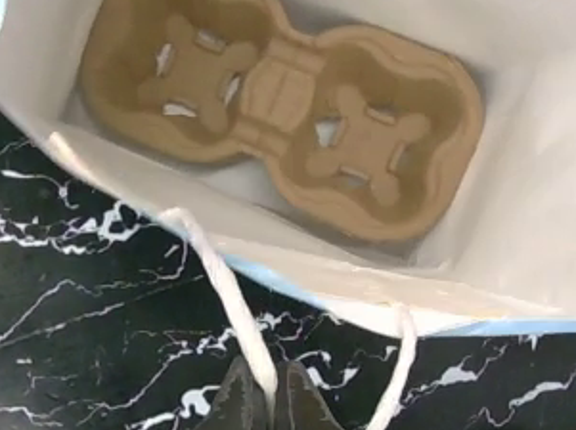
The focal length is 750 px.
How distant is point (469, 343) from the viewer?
0.533 m

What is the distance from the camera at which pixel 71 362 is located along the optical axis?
1.489ft

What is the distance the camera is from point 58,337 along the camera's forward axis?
0.456 metres

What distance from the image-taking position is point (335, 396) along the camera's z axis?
1.624 ft

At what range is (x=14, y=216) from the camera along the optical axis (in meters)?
0.467

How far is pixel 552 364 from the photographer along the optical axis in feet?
1.799

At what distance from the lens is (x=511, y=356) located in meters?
0.540

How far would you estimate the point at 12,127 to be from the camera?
18.93 inches
